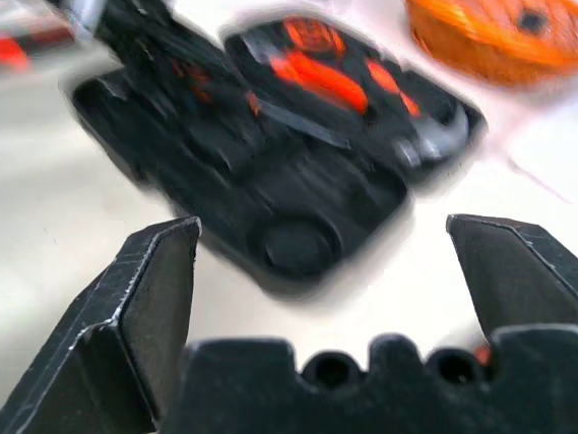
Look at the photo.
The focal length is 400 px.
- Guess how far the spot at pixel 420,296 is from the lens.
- 24.7 centimeters
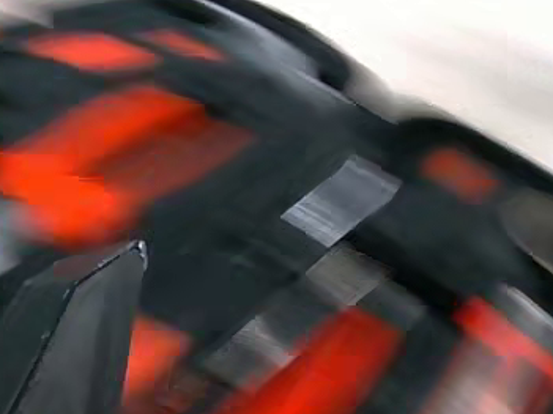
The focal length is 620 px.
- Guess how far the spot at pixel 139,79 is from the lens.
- 24.0 centimeters
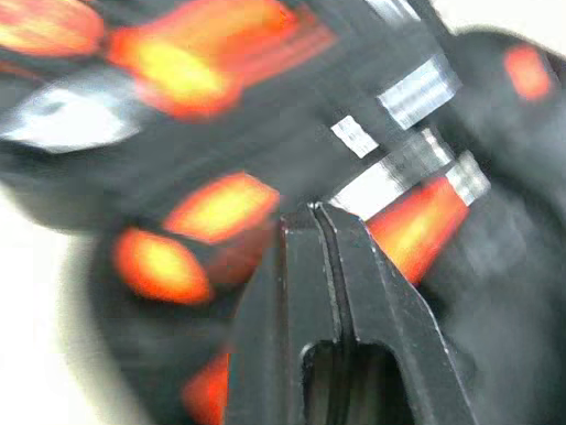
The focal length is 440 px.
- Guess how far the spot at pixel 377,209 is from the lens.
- 15.4 centimeters
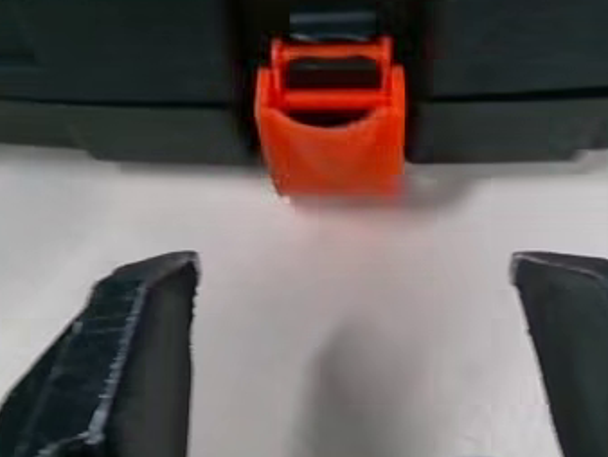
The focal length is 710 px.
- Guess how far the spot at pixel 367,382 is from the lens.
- 13.7 centimeters
